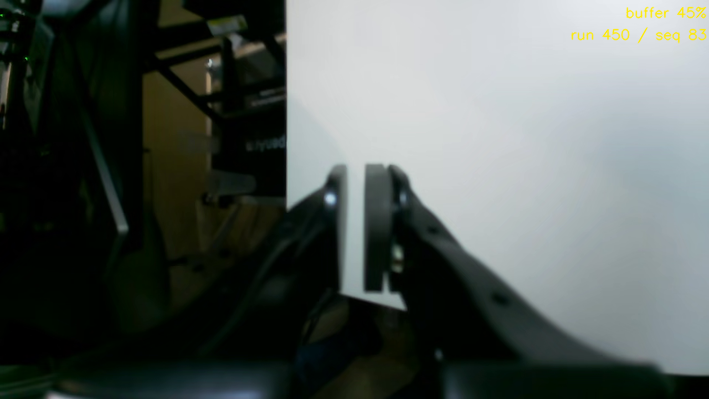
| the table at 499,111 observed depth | 7.9 in |
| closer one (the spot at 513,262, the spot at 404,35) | The spot at 513,262 |
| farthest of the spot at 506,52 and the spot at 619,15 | The spot at 506,52 |
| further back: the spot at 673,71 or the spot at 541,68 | The spot at 541,68 |
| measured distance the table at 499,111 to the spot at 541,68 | 1.3 in |
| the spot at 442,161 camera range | 8.8 in |
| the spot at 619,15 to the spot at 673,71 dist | 1.6 in |
